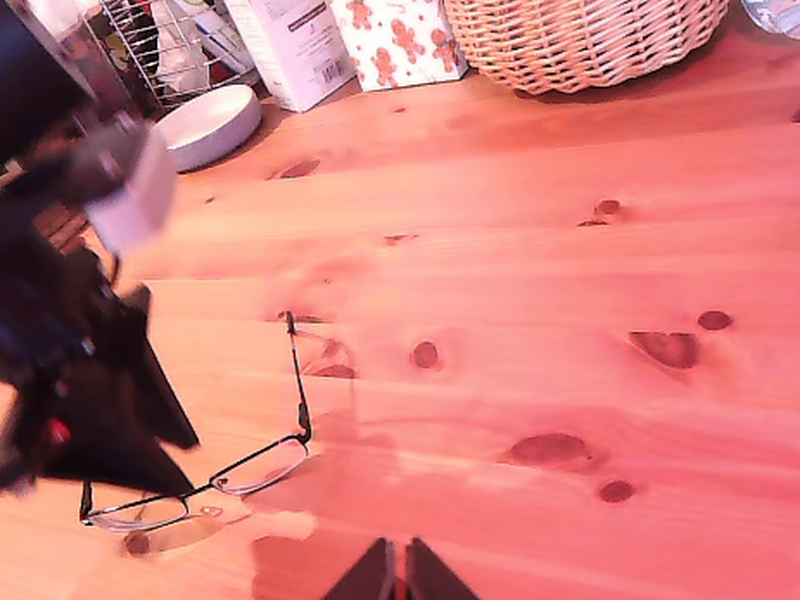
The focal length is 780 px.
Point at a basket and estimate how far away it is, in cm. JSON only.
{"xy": [538, 35], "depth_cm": 55.4}
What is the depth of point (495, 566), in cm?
32.6
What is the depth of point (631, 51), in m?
0.54
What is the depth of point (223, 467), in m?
0.44
